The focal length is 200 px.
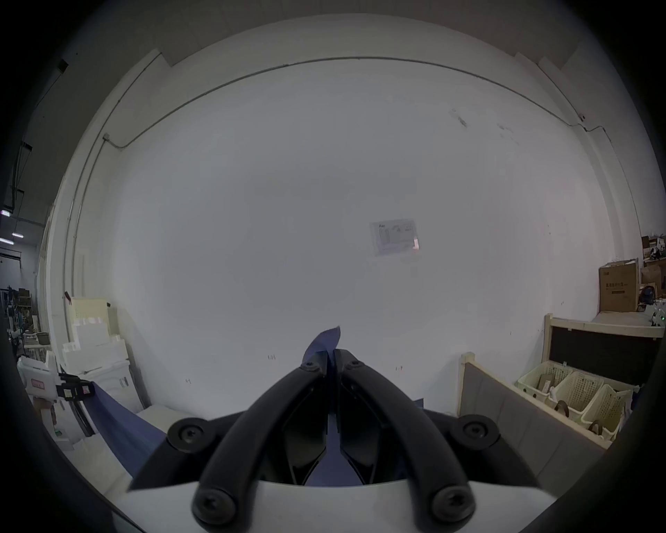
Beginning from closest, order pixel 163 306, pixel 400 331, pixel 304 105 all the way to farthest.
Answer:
pixel 400 331, pixel 163 306, pixel 304 105

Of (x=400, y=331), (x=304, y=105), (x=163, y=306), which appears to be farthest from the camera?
(x=304, y=105)

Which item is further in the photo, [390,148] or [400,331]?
[390,148]

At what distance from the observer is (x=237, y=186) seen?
0.954 meters

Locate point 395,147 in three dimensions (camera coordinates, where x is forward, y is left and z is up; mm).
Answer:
(933, -347, 663)

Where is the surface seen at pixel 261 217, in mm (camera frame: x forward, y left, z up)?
(931, 365, 250)

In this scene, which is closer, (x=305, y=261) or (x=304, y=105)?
(x=305, y=261)

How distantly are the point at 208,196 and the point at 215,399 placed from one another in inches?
47.42

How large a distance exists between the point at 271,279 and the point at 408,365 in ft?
2.566

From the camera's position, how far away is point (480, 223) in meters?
0.871

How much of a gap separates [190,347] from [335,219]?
1.094m

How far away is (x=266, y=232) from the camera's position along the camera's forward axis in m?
0.923

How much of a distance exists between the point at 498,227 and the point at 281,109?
153.1 centimetres

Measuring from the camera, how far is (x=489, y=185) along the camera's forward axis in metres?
0.884

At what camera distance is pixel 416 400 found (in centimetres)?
80.8

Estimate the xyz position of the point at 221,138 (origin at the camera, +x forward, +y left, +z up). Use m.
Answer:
(0.998, 0.752, 0.857)

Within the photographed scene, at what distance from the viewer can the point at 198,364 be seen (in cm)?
88.1

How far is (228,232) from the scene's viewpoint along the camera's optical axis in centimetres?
93.3

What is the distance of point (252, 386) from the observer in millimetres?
854

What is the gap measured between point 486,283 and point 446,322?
0.313m

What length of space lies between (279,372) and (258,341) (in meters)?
0.186

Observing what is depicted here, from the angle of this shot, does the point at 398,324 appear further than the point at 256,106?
No

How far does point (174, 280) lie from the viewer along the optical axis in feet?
3.053
